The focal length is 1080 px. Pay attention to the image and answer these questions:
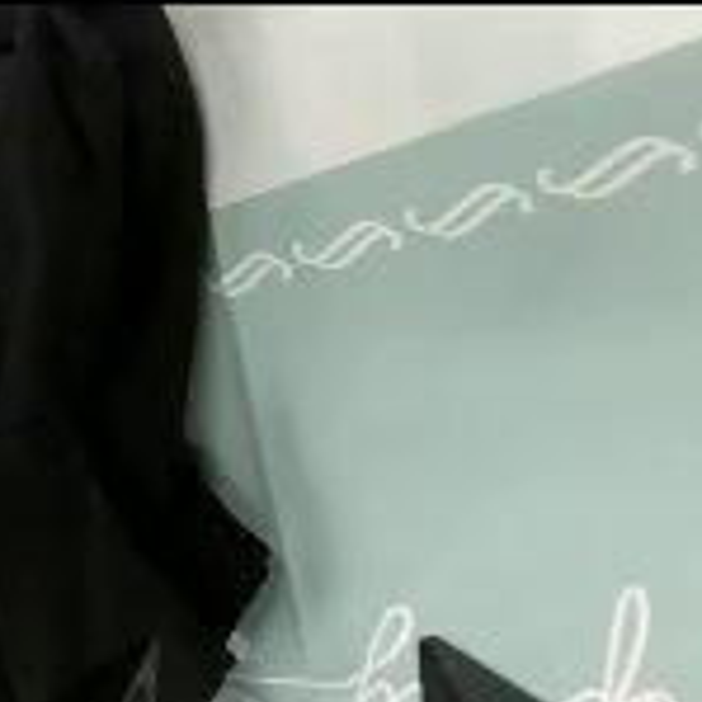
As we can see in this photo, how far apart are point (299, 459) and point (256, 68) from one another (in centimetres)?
10.5

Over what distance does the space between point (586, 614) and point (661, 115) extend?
113mm

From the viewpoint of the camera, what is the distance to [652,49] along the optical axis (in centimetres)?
22.7

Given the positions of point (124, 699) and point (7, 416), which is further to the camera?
point (7, 416)

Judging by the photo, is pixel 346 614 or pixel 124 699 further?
pixel 346 614

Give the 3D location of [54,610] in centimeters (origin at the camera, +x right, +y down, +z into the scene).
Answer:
(-8.3, 7.2, 29.1)

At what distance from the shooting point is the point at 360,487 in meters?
0.289

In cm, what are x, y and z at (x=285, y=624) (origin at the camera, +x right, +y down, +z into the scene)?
(-1.9, 8.1, 31.5)

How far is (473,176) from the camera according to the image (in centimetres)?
25.5

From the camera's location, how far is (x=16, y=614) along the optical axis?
0.955ft

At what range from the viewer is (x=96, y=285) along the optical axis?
12.04 inches

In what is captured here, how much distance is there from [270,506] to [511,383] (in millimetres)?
89

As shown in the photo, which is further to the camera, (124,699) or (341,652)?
(341,652)

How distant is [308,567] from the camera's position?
306 millimetres

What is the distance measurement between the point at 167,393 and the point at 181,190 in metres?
0.057

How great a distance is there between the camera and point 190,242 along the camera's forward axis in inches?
12.02

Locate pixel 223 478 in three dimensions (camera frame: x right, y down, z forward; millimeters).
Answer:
(-38, 38, 320)

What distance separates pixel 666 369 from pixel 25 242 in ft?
0.587

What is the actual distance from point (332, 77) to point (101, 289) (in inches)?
3.49

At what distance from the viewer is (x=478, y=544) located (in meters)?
0.270

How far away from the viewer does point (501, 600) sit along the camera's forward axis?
26.9 cm
